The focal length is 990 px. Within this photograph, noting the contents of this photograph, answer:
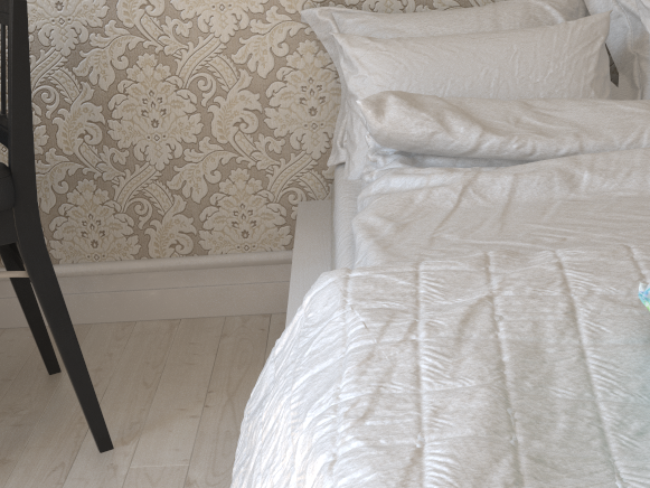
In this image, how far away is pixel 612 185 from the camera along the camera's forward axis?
1590 mm

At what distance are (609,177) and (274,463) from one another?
823 mm

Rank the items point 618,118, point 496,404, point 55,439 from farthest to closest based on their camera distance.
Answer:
point 55,439 → point 618,118 → point 496,404

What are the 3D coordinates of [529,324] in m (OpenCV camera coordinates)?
(0.21, 0.08, 1.03)

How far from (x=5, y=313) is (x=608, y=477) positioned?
1.90 meters

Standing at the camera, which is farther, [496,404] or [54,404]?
[54,404]

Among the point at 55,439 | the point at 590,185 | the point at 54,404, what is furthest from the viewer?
the point at 54,404

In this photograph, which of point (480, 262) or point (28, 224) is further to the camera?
point (28, 224)

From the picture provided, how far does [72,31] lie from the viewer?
2204mm

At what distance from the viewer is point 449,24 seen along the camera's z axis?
2035 millimetres

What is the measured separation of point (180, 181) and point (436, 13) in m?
0.72

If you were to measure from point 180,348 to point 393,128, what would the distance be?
2.77ft

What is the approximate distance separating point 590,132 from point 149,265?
112 cm

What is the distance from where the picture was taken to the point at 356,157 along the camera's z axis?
193cm

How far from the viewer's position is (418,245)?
143 cm

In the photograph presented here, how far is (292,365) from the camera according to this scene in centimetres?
111

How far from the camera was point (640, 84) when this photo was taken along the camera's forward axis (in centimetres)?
202

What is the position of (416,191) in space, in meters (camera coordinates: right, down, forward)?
(0.15, -0.08, 1.60)

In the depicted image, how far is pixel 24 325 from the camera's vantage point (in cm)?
244

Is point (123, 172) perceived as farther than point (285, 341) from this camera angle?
Yes

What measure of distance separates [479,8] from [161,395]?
1.05 m

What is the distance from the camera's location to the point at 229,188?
233 centimetres

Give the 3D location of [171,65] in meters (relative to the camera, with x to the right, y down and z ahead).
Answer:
(-0.35, -0.41, 2.23)
